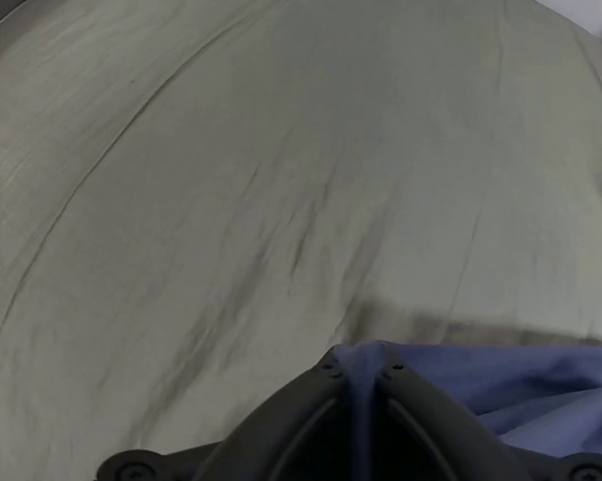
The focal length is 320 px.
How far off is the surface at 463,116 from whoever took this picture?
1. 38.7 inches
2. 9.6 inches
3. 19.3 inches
2
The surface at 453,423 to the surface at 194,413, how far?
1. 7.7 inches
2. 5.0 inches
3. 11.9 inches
2
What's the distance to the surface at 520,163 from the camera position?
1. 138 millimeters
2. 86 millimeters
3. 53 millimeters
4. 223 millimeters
4
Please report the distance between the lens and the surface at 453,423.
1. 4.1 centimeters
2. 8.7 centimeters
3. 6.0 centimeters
3
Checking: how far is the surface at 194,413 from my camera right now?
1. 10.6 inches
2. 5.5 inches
2
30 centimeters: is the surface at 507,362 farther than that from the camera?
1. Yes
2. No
2
